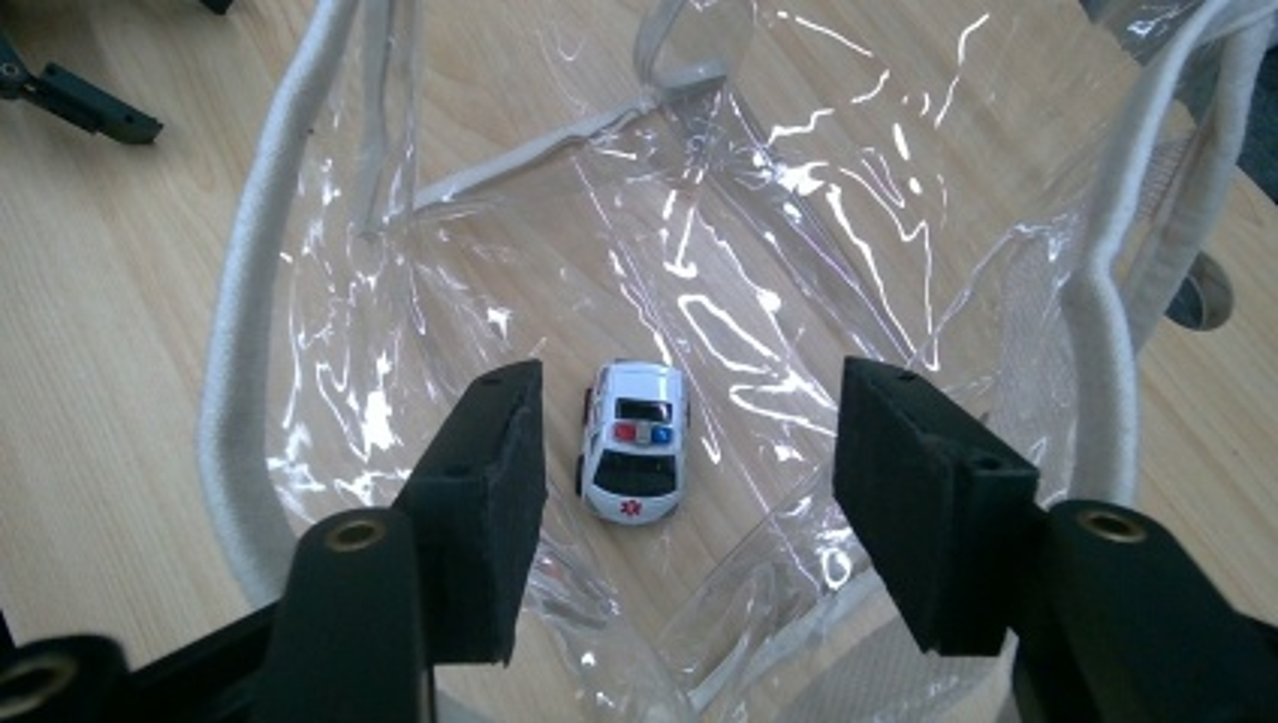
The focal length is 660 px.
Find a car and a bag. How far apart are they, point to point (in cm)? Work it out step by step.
Car: at (637, 414), depth ≈ 23.5 cm
Bag: at (733, 188), depth ≈ 31.8 cm
Gap in the image plane ≈ 11.3 cm
Depth gap = 31.8 - 23.5 = 8.3 cm
Straight-line distance = √(gap in the image plane² + depth gap²) = √(11.3² + 8.3²) = 14.0 cm
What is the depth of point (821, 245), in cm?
31.3
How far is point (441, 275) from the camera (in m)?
0.29
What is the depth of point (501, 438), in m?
0.08
